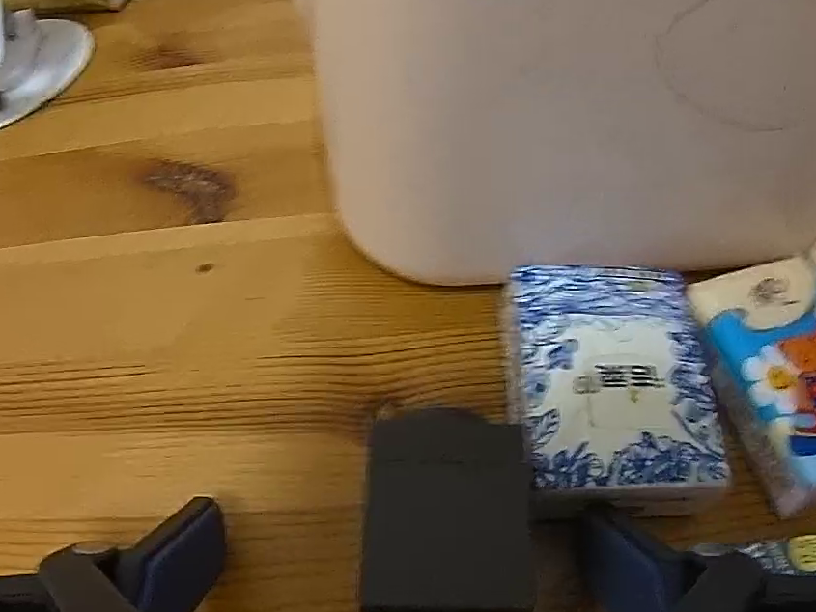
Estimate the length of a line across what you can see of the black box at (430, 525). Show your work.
Physical span ≈ 3.2 cm
Endpoints: (362, 525), (532, 525)
Span in the image = 532 - 362 = 170 px
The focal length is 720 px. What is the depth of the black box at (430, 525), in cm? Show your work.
Depth = focal length · physical span / span in the image = 720 · 3.2 / 170 = 13.6 cm
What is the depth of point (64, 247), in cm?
21.5
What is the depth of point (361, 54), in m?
0.136
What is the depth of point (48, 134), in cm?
25.1
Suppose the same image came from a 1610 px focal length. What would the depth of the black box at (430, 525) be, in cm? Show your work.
Depth = focal length · physical span / span in the image = 1610 · 3.2 / 170 = 30.3 cm
